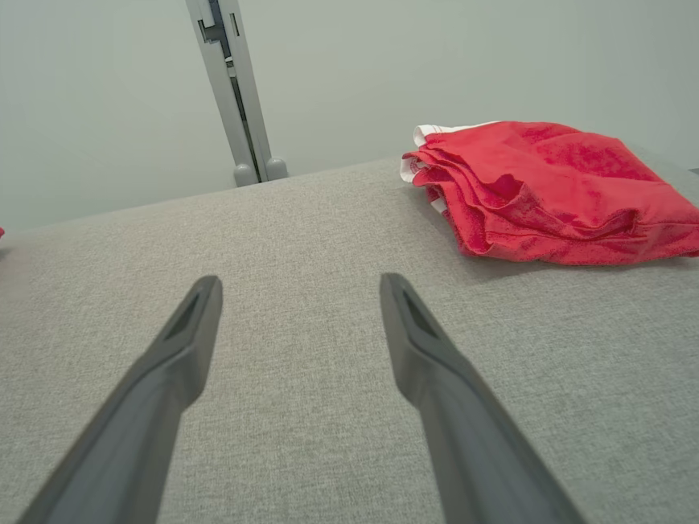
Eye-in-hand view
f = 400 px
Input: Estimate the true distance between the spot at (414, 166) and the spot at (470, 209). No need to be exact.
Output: ~97 millimetres
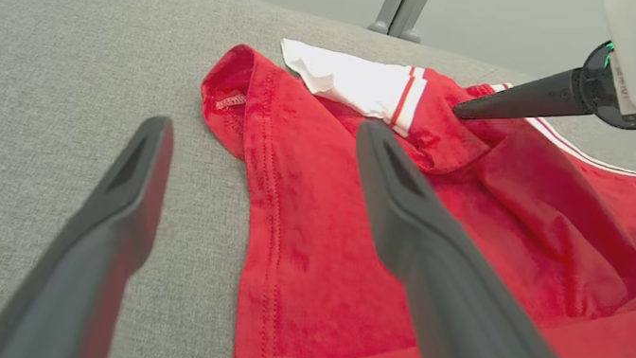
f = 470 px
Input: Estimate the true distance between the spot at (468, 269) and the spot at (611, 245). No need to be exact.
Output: ~286 millimetres
